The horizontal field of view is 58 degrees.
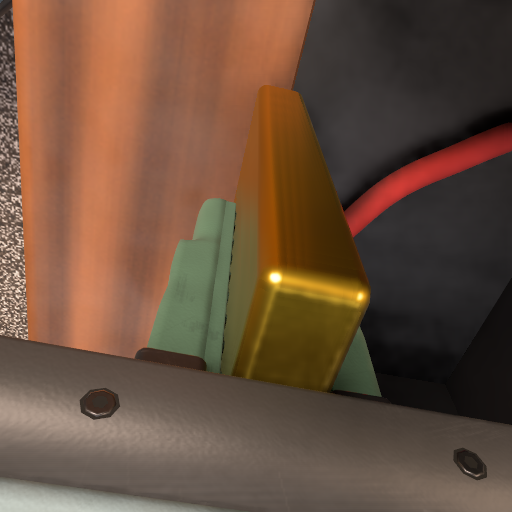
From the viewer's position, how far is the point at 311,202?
0.260 feet

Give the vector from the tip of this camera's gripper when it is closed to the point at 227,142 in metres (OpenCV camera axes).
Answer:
(-0.011, -0.036, 0.024)

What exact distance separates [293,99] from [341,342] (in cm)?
10.3

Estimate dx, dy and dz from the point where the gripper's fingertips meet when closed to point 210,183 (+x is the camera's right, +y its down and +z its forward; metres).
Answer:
(-0.018, -0.022, 0.033)

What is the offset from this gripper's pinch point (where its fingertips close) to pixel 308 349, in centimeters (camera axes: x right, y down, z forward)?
(0.7, 2.0, -8.8)

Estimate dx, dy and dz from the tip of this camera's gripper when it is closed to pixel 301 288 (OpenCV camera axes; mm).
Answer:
(6, 11, -93)

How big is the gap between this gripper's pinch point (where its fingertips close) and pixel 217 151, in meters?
0.045

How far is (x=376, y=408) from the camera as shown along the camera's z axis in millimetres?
68

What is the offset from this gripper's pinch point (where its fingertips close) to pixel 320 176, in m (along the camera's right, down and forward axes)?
(0.013, -0.009, -0.061)

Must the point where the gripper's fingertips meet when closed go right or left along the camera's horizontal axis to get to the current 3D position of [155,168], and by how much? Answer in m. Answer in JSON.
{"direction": "left", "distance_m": 0.040}

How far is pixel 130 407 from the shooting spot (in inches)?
2.28

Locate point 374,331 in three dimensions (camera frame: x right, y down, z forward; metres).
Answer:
(0.056, 0.036, 0.218)

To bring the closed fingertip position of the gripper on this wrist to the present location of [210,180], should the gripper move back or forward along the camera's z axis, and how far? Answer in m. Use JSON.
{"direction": "forward", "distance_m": 0.032}

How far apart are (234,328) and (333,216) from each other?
2.5cm

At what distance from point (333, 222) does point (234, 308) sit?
1.00 inches

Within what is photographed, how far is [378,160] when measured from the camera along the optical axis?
0.570 feet

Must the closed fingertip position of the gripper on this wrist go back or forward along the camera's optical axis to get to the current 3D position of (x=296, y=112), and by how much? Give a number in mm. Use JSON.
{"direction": "back", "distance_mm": 20}

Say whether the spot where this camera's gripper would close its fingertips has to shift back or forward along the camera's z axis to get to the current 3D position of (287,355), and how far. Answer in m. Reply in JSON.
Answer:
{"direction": "back", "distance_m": 0.087}

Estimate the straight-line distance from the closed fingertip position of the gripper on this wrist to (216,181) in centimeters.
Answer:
4.3

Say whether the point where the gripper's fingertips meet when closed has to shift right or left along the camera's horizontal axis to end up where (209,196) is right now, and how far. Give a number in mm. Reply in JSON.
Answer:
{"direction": "left", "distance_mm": 19}
